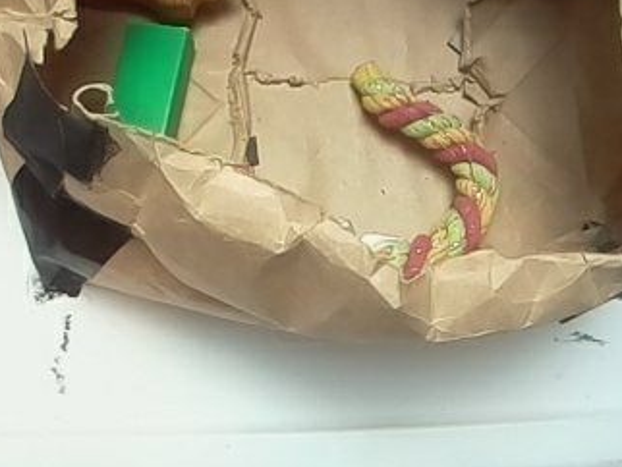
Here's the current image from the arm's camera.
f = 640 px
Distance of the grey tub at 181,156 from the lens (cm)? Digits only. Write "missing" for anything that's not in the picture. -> missing
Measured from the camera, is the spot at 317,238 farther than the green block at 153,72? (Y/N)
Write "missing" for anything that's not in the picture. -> N
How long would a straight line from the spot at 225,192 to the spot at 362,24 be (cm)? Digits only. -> 16.5
